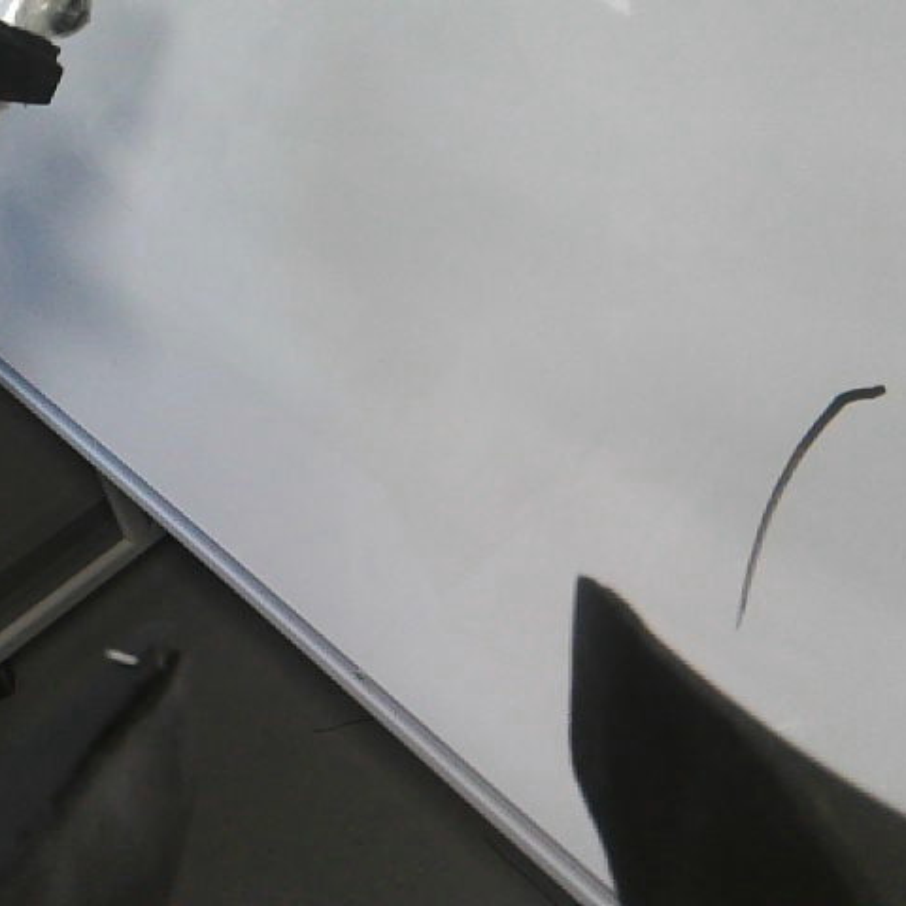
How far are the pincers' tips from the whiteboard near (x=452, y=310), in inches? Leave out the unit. 13.0
